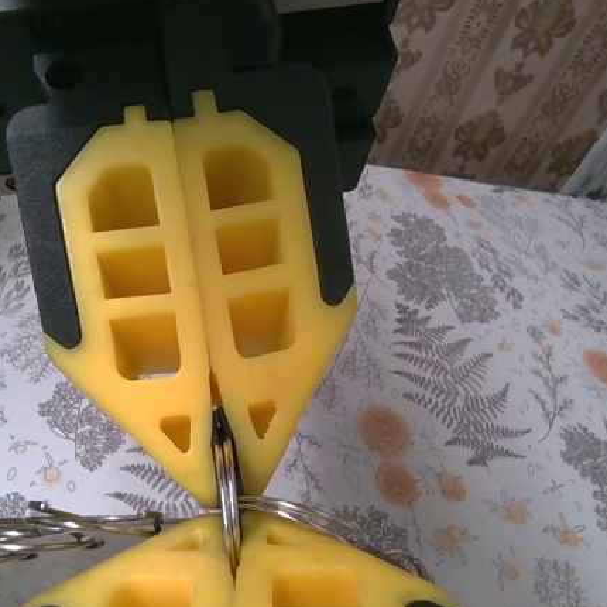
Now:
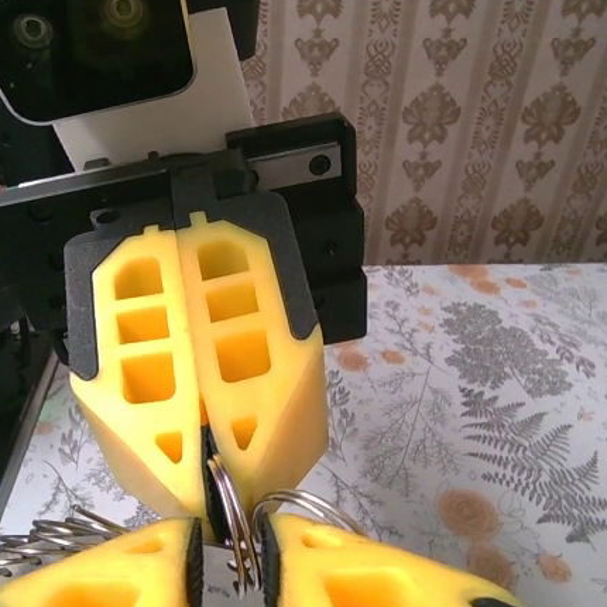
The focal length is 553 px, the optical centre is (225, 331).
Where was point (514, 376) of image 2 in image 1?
[449, 298]
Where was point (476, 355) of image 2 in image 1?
[417, 271]
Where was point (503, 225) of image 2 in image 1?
[465, 136]
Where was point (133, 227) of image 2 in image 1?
[108, 107]
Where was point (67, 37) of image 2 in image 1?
moved
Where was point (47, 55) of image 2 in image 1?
moved
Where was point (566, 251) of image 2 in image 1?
[517, 174]
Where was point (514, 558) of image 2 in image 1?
[419, 476]
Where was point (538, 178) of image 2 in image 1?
[512, 92]
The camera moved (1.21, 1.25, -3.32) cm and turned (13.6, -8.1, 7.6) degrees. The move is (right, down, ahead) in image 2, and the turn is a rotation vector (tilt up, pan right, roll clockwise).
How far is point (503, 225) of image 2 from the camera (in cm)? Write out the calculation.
Same point in image 1: (465, 136)
Lens distortion: small
With the camera's turn undone = (465, 136) rotated by (-13.6, 8.1, -7.6) degrees = (526, 231)
Shift in x = 526 - 503 = 23 px
Pixels from centre = 526 - 225 = 301 px
Depth = (focal length * move right - pixels from centre * move ahead) / shift = (553 * 1.21 - 301 * (-3.32)) / 23 = (669.13 - (-999.32)) / 23 = 1668.45 / 23 = 72.5 cm
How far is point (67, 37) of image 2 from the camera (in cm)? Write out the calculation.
Same point in image 1: it moved, so can't triangulate
Estimated depth ~ 11.0 cm
